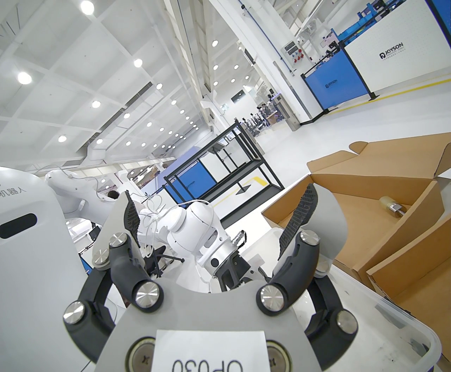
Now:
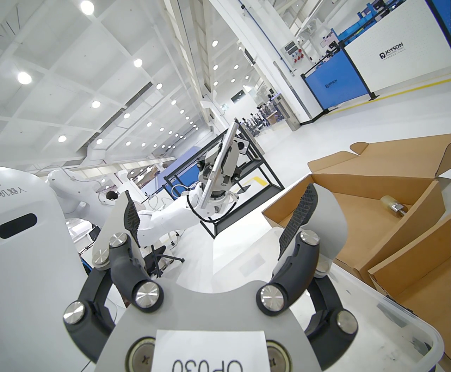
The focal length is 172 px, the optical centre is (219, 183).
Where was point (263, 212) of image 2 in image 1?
[262, 212]
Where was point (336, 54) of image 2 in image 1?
[336, 54]
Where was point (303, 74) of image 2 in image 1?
[303, 74]
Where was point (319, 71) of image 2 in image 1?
[319, 71]
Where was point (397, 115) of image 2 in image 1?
[397, 115]
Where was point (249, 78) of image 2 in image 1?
[249, 78]
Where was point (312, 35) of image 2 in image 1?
[312, 35]
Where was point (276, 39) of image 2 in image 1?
[276, 39]
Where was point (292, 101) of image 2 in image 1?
[292, 102]
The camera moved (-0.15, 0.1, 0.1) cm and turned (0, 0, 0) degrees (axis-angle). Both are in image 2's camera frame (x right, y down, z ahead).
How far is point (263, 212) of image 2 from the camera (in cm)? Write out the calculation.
Same point in image 1: (262, 212)
Lens distortion: small
Without the rotation = (262, 212) rotated by (0, 0, 0) degrees = (262, 212)
Disparity in x = 262 − 263 = -1 px, too small to triangulate
Depth by eye ≈ 53.8 cm
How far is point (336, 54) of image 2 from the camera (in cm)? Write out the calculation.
Same point in image 1: (336, 54)
Lens distortion: too large to triangulate
Depth by eye ≈ 284.0 cm
